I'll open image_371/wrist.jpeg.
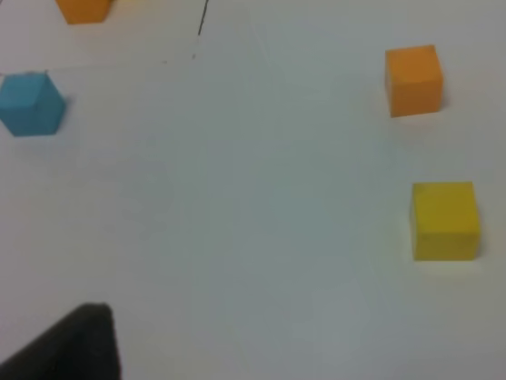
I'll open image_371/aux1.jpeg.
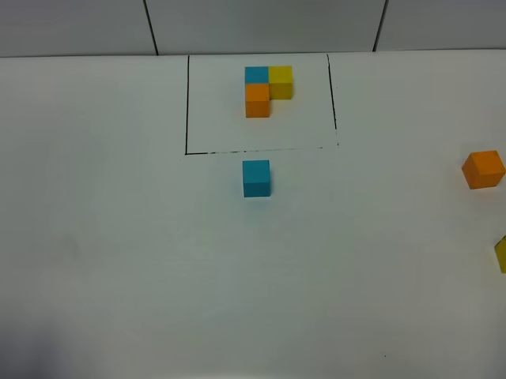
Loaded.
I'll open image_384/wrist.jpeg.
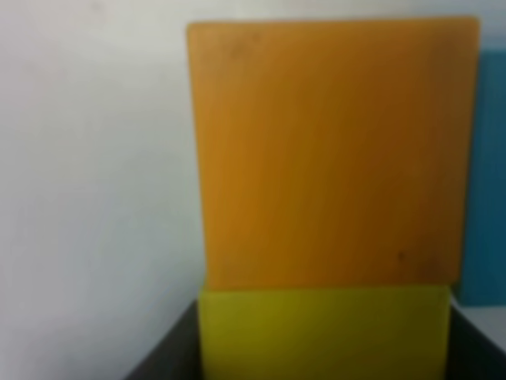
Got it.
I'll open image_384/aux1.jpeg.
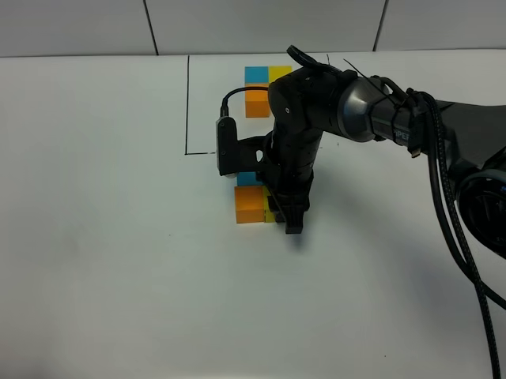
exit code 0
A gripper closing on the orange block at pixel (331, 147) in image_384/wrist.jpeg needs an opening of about 1.9 in.
